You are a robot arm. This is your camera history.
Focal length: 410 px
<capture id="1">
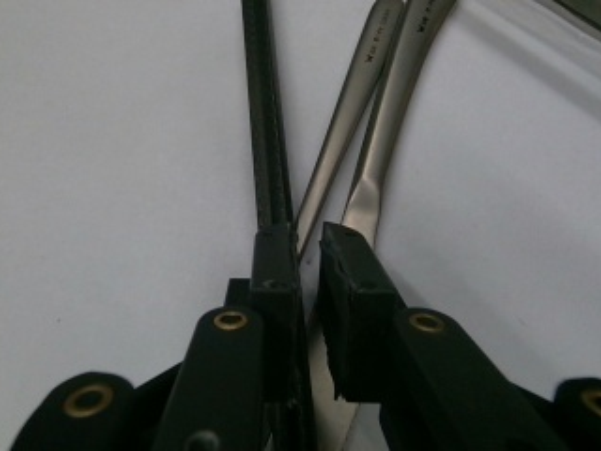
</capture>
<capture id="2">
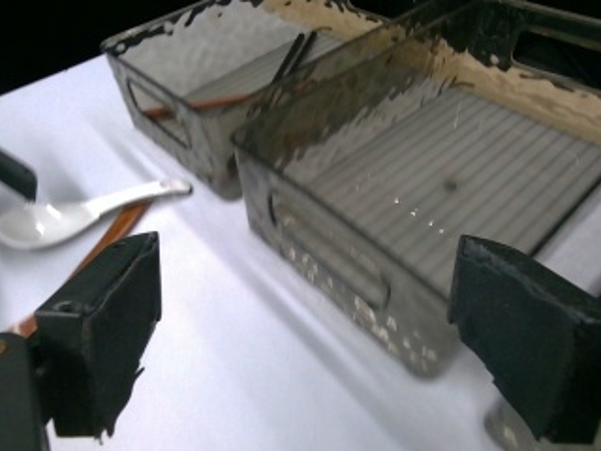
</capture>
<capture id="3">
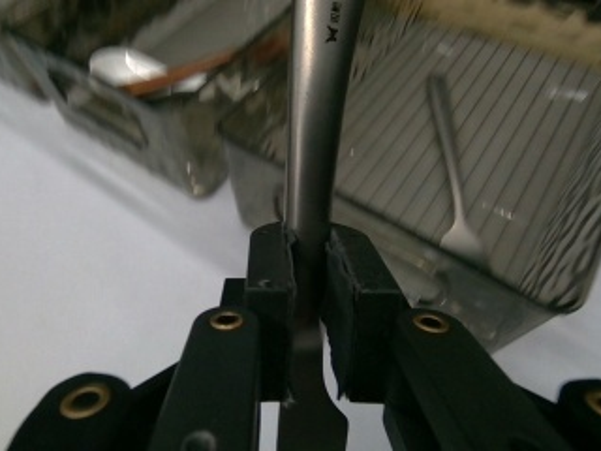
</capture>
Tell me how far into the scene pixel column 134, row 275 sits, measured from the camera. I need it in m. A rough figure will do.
0.23 m
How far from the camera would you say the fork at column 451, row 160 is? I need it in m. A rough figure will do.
0.26 m
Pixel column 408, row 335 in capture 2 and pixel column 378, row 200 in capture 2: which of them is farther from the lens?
pixel column 378, row 200 in capture 2
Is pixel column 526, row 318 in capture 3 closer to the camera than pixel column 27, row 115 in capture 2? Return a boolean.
true
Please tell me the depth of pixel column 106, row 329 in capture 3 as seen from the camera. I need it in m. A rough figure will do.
0.21 m
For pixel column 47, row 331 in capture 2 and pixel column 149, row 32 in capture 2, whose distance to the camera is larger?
pixel column 149, row 32 in capture 2
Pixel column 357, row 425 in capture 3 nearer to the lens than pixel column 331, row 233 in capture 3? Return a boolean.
false
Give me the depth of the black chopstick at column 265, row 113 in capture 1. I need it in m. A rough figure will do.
0.14 m
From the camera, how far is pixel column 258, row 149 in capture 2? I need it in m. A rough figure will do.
0.25 m
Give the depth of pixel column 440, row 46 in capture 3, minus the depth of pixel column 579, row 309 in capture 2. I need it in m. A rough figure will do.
0.26 m
